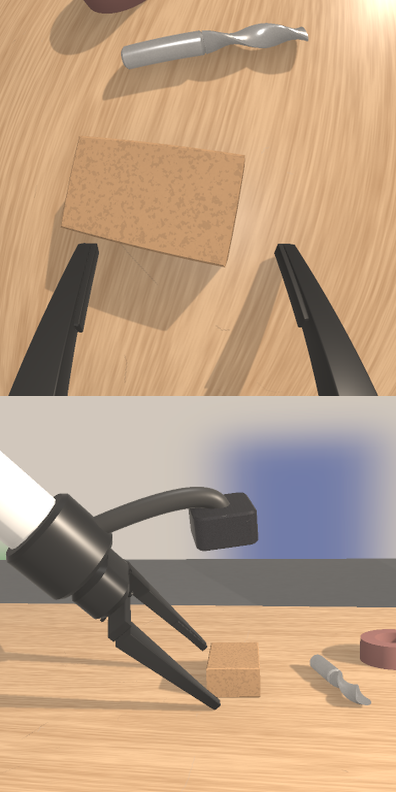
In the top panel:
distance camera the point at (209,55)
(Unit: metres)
0.123 m
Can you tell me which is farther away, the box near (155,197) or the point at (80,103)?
the point at (80,103)
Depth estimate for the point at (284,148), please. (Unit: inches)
4.5 in
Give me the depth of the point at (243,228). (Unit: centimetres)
11.3 cm
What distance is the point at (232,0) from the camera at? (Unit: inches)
4.9 in
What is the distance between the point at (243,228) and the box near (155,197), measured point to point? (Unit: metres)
0.040 m
